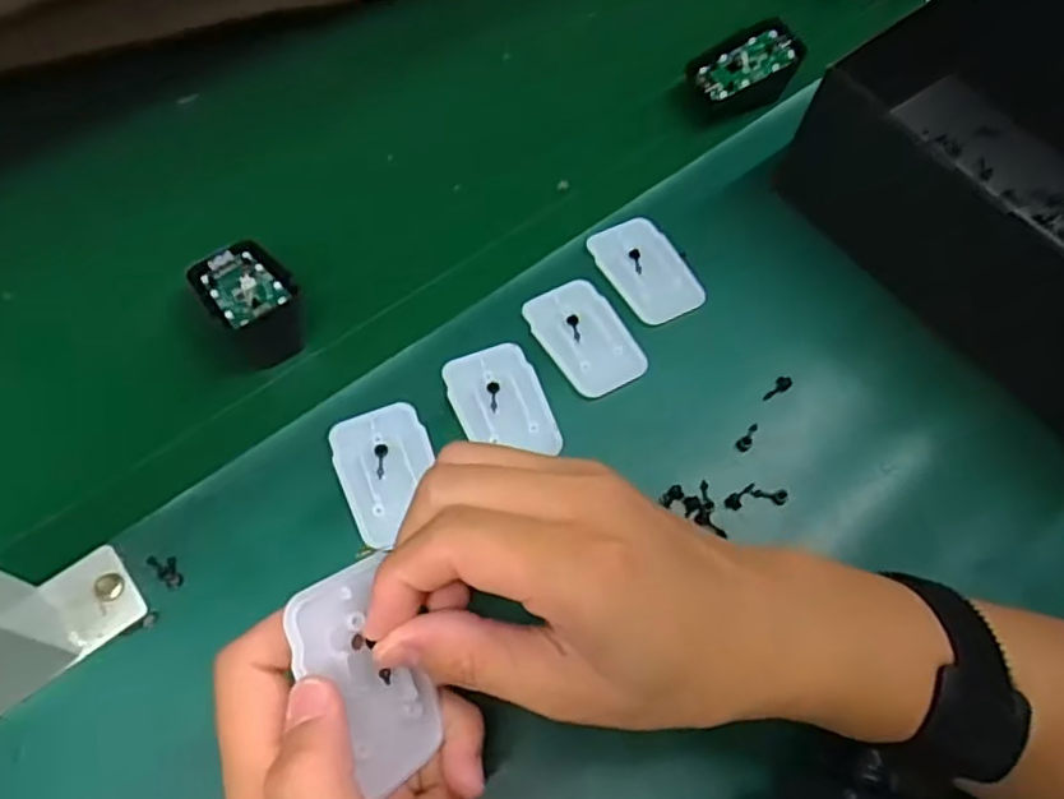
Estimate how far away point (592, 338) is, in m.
0.40
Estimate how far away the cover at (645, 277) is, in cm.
42.5
